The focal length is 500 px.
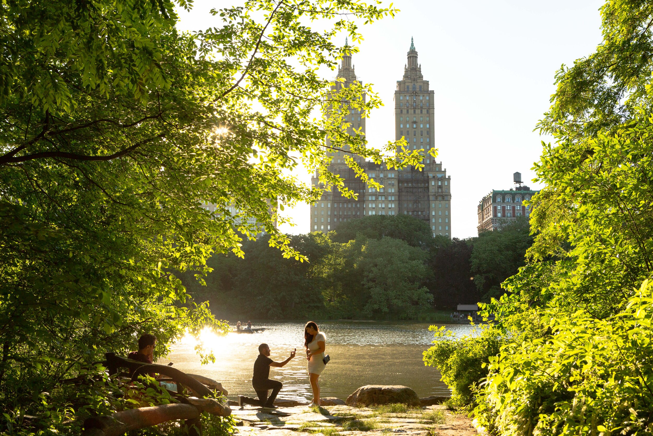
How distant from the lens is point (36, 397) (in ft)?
12.0

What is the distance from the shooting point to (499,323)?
9289mm

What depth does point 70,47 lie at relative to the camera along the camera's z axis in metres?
3.13

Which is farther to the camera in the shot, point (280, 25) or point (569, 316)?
point (280, 25)

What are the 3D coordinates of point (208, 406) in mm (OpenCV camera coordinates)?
(-1114, 1771, 4730)

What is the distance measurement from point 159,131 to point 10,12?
219 cm

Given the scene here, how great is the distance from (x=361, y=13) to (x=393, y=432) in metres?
5.87

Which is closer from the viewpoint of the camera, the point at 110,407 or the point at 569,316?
the point at 110,407

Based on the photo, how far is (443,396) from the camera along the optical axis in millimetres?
11281

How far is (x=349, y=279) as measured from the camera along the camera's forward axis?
69.6 metres

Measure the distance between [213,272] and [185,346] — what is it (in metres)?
40.1

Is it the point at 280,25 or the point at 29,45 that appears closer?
the point at 29,45

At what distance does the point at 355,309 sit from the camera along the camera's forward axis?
6744 centimetres

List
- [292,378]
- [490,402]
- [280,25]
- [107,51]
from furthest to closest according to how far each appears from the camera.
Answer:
[292,378]
[280,25]
[490,402]
[107,51]

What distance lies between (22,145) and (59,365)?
2.28m

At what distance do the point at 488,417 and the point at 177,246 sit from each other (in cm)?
472

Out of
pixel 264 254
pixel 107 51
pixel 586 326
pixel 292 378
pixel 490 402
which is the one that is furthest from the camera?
pixel 264 254

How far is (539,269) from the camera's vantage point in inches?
369

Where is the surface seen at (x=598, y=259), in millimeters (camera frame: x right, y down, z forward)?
(2996, 455, 5547)

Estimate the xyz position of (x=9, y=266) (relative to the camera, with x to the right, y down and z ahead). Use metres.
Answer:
(-3.00, 0.46, 4.75)

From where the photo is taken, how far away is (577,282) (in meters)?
5.54

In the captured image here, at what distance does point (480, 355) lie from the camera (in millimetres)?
8266

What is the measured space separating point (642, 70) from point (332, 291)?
61603 mm
